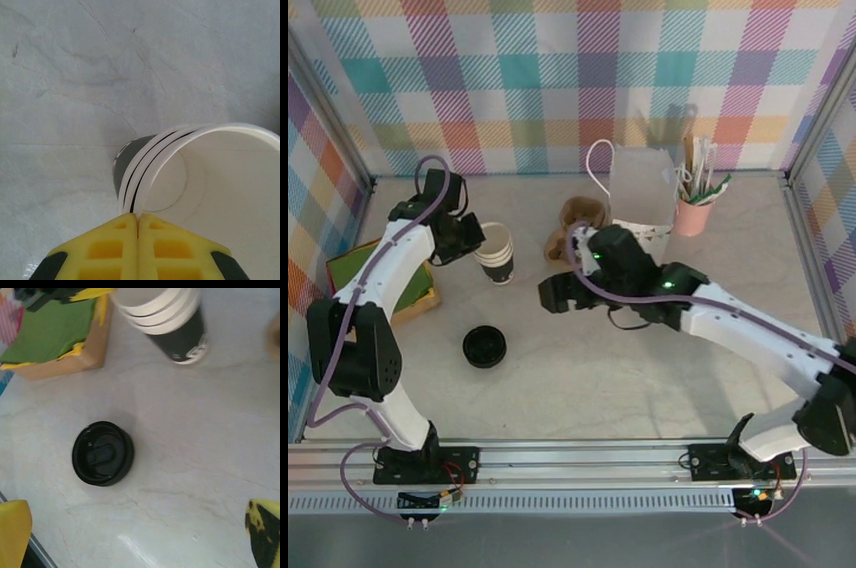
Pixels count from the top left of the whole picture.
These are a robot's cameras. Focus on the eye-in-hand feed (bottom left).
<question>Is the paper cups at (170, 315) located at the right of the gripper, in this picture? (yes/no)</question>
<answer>Yes.</answer>
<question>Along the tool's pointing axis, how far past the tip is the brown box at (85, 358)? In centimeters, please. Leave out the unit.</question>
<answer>34.1</answer>
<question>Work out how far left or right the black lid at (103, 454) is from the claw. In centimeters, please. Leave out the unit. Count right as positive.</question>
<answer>-4.8</answer>
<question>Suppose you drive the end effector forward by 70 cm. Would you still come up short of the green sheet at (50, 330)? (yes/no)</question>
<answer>No.</answer>
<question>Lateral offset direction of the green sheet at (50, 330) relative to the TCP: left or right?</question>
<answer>left</answer>
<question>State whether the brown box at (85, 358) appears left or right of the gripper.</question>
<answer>left</answer>
